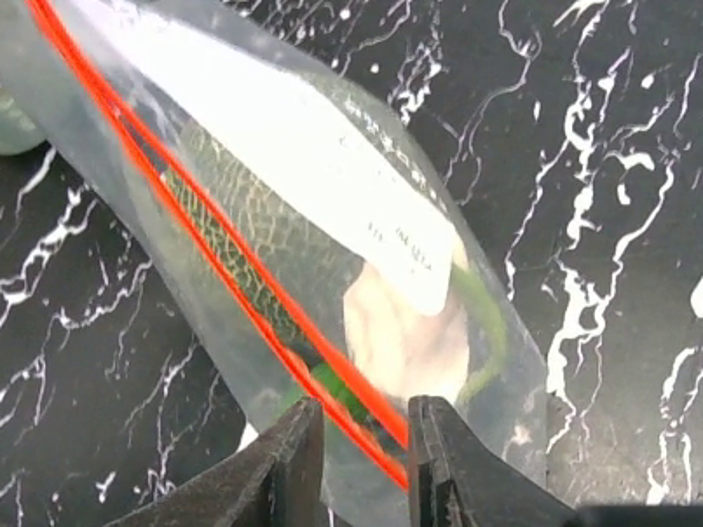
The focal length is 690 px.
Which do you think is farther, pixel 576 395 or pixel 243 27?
pixel 243 27

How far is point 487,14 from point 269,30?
0.140m

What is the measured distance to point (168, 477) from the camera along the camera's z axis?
36.0 centimetres

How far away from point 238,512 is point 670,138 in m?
0.331

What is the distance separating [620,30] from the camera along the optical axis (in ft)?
1.248

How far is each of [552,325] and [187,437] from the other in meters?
0.199

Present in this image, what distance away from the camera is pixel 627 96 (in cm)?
36.4

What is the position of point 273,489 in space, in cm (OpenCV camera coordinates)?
(-1.2, 3.4, 10.3)

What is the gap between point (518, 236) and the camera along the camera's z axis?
352mm

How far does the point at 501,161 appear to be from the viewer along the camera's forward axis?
14.62 inches

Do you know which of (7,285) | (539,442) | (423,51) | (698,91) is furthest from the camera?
(7,285)

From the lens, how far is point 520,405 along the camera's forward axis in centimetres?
31.4

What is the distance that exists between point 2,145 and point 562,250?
355mm

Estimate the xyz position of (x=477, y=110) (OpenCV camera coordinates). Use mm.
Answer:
(71, -85, 389)

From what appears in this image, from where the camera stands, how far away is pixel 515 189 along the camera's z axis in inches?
14.29

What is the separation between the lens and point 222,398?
0.368 meters

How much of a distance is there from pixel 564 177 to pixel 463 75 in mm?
89

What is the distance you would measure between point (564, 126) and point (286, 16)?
0.197 metres

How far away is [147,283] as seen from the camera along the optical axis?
0.411 meters

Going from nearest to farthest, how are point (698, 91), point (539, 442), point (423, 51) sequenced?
point (539, 442) → point (698, 91) → point (423, 51)

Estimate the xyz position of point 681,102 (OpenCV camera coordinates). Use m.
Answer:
(0.172, -0.084, 0.353)

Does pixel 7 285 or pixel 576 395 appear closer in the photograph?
pixel 576 395

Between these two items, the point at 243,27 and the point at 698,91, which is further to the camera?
the point at 243,27
